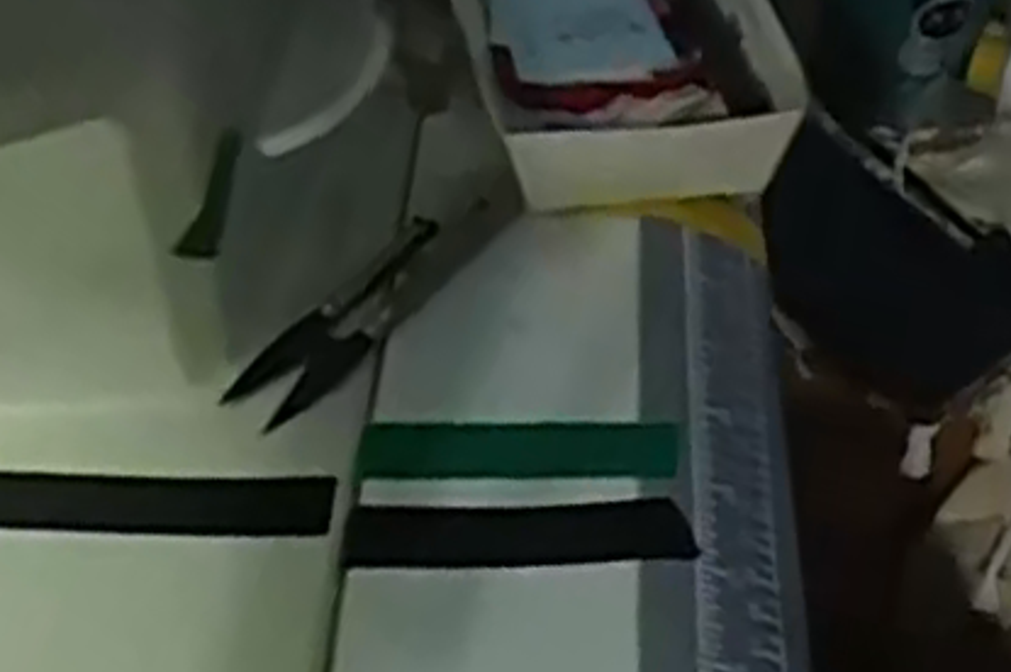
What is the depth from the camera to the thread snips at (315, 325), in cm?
40.0
